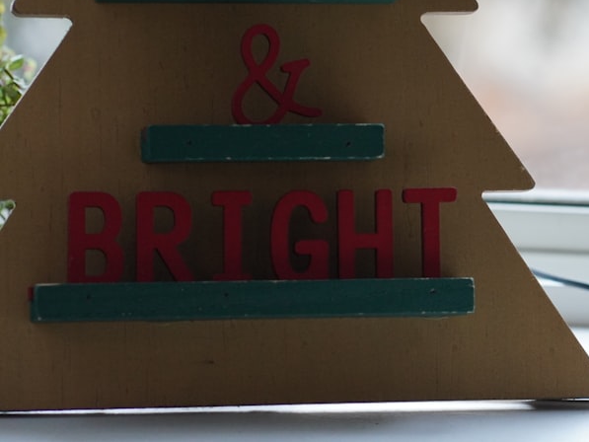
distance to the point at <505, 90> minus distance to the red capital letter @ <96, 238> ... 0.206m
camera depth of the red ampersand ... 0.710m
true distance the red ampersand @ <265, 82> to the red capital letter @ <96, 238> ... 0.096m
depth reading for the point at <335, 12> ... 0.718m
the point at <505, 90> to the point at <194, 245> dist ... 0.245m
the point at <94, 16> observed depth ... 0.703m
